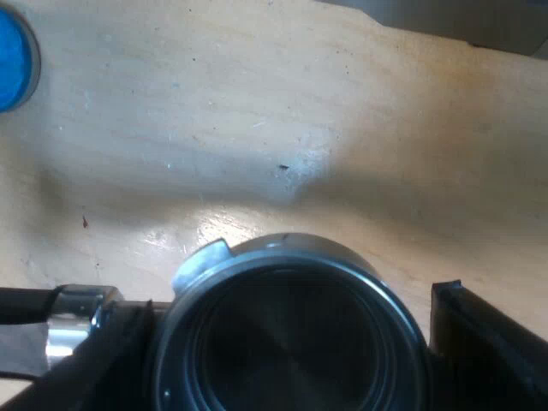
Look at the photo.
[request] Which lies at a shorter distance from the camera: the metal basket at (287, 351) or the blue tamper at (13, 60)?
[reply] The metal basket
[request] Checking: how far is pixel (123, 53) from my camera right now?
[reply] 24.1 cm
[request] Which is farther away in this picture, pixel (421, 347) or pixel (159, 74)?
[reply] Pixel (159, 74)
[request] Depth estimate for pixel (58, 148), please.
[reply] 25.6 cm
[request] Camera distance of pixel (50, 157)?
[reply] 25.8 cm
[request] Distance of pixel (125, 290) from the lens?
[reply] 26.3 cm
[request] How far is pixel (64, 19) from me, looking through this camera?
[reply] 24.3 cm
